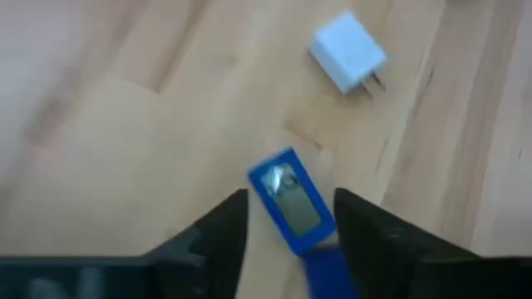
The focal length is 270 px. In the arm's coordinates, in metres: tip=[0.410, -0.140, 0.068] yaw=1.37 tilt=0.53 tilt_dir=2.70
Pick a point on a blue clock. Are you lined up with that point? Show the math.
Blue clock: at (279, 178)
Where the gripper would land: (270, 198)
Gap right in the image ≈ 0.006 m
Gap up in the image ≈ 0.014 m
Image right, in the arm's axes = (cos(yaw), sin(yaw)) = (cos(1.37), sin(1.37)) = (0.199, 0.980)
Image up, in the arm's axes = (-sin(yaw), cos(yaw)) = (-0.980, 0.199)
Move = gap right * image right + gap up * image up = 0.006 * (0.199, 0.980) + 0.014 * (-0.980, 0.199) = (-0.013, 0.009) m
Target = tip + move = (0.410, -0.140) + (-0.013, 0.009) = (0.397, -0.131) m
Distance to move = sqrt((-0.013)^2 + 0.009^2) = 0.016 m
Lined up (within 0.02 m)? 0.016 < 0.02, so yes
